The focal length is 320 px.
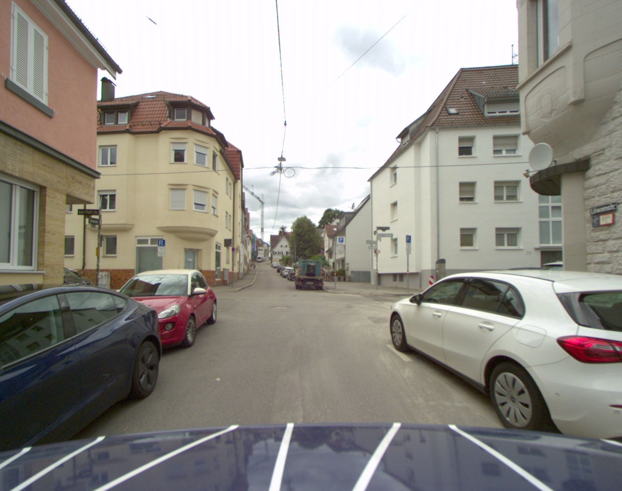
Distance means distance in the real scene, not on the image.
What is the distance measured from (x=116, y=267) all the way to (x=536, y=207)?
26224mm

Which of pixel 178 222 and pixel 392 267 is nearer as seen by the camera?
pixel 178 222

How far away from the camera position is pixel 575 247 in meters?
6.58

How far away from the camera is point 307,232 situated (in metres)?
63.6

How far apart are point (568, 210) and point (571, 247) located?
0.74 m

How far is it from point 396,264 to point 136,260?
18.5 m

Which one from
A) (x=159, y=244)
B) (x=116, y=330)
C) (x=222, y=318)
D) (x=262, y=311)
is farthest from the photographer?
(x=159, y=244)

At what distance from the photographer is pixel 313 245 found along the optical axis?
208ft

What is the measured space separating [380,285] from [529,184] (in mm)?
21484

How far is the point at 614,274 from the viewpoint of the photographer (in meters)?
5.94

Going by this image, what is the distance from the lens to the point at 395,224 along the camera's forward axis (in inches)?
965

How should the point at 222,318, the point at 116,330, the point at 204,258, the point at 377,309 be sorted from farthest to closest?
the point at 204,258 > the point at 377,309 > the point at 222,318 > the point at 116,330

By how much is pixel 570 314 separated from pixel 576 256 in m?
4.93

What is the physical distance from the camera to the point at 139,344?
352 cm

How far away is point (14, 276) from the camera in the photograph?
6278 mm

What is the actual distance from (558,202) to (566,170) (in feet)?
5.86

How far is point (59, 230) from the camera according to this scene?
24.2 feet

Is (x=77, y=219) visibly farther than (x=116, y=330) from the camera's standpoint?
Yes

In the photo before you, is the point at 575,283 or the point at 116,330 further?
the point at 575,283

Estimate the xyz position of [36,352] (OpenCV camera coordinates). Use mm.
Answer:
(-2232, 862, 2355)

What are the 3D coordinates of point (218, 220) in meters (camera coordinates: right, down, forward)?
(-6.71, -1.72, 22.19)

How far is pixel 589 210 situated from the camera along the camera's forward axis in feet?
21.3

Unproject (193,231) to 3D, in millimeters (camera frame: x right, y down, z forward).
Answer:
(-7811, -865, 20206)
